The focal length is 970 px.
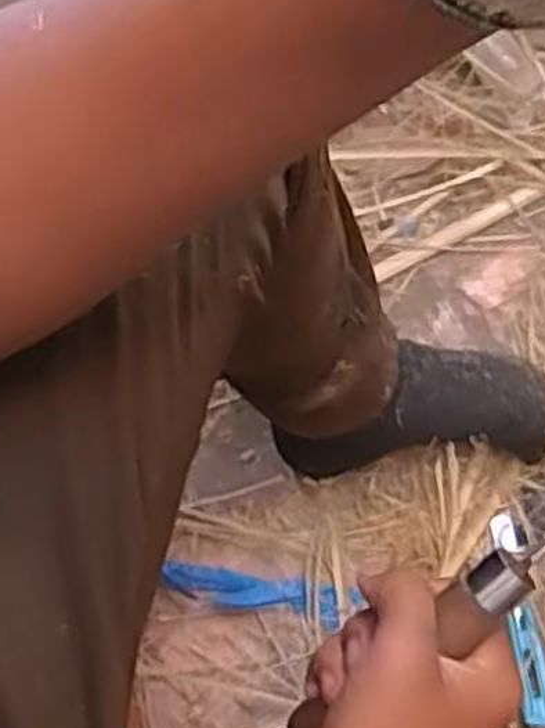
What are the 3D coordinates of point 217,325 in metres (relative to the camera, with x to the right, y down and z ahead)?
(-0.020, -0.014, 0.382)

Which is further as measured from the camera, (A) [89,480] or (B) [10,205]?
(A) [89,480]

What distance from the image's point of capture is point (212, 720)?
0.676 m

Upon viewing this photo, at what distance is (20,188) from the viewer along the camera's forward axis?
0.244m

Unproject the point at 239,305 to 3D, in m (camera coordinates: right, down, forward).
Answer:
(-0.012, -0.022, 0.386)

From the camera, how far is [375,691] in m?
0.354

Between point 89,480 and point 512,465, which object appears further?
point 512,465

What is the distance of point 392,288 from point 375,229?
5.5 cm

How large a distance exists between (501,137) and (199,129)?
678 mm

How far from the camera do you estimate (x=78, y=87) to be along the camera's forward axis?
0.235 metres

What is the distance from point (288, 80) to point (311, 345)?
0.327 m

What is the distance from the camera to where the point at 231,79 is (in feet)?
0.738

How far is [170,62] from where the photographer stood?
22.8 cm

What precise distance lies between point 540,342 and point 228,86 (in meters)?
0.618

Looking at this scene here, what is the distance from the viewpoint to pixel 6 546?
1.149ft

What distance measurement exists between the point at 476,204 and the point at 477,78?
106 millimetres

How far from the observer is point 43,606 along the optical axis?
1.170ft

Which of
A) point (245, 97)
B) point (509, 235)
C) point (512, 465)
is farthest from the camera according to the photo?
point (509, 235)

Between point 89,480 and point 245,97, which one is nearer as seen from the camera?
point 245,97

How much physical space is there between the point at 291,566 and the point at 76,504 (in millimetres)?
390

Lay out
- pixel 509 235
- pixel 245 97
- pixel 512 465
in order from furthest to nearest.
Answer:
pixel 509 235
pixel 512 465
pixel 245 97

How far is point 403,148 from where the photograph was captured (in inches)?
33.10

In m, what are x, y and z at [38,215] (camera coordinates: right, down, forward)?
(-0.056, -0.035, 0.249)
